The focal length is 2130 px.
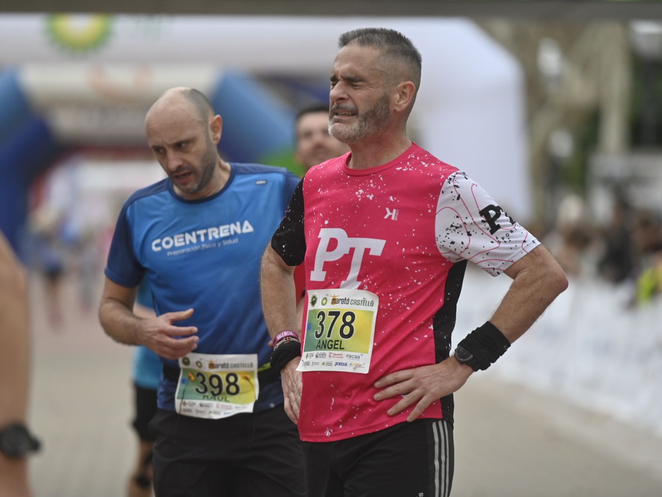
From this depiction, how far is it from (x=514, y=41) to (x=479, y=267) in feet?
146

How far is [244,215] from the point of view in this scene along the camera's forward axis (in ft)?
25.6

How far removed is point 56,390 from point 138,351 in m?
12.2

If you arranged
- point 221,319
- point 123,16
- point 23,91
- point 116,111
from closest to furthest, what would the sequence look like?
point 221,319
point 123,16
point 23,91
point 116,111

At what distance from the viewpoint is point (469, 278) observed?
31.9 metres

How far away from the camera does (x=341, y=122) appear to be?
6.17m

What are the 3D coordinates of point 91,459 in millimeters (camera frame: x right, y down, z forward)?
(-1803, 1585, 16075)

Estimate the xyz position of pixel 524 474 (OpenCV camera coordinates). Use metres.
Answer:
(1.37, 1.60, 15.08)

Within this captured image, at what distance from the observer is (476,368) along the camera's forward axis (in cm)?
592

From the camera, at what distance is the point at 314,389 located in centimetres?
617

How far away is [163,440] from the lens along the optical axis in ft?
25.6

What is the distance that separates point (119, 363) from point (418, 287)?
21.8 metres

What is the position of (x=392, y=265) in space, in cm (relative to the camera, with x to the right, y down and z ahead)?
(17, 5, 603)

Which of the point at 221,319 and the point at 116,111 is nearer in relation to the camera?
the point at 221,319

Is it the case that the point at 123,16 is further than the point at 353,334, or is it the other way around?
the point at 123,16

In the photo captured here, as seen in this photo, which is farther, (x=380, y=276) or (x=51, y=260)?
(x=51, y=260)

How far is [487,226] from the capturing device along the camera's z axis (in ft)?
19.5

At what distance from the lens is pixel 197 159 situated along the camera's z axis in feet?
25.1

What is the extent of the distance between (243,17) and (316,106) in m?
2.84

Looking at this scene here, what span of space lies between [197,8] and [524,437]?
6.02 metres

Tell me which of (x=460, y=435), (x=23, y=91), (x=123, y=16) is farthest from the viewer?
(x=23, y=91)

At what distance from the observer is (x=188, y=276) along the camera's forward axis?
7.67 metres

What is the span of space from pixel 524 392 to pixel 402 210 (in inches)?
688
